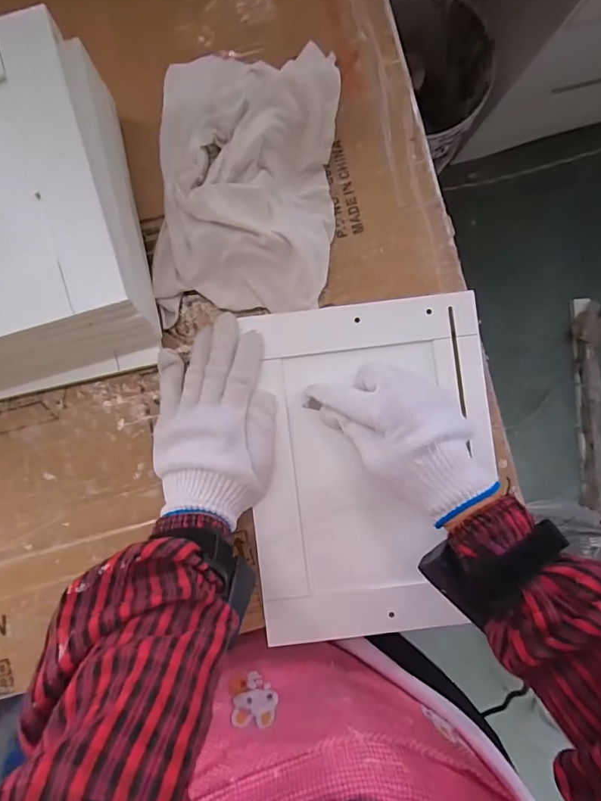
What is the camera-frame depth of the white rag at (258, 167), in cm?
39.3
